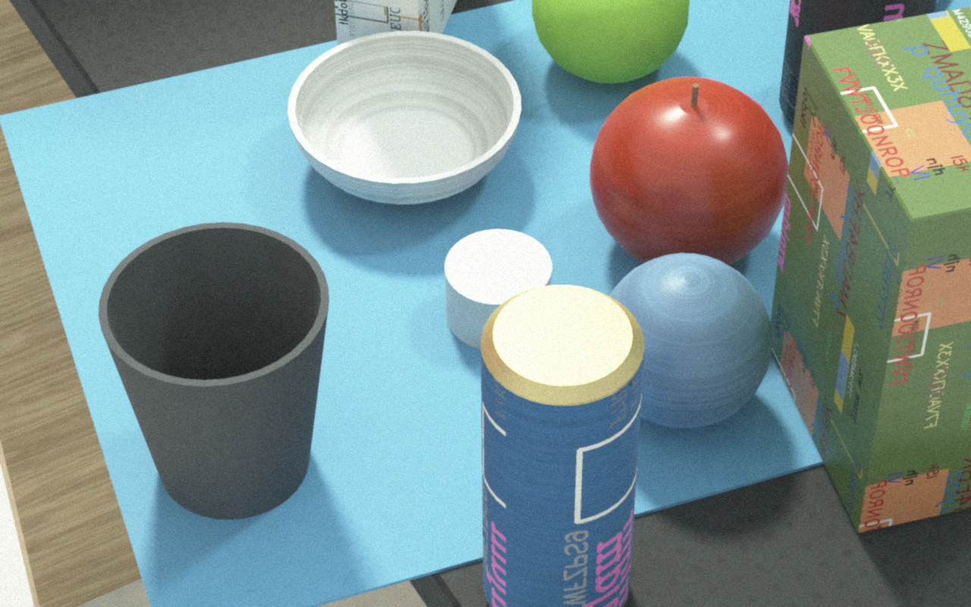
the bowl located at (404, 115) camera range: 1022 millimeters
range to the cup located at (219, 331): 880 millimeters
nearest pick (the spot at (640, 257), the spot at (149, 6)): the spot at (640, 257)
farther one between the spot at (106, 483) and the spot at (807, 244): the spot at (106, 483)
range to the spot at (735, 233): 917 millimeters
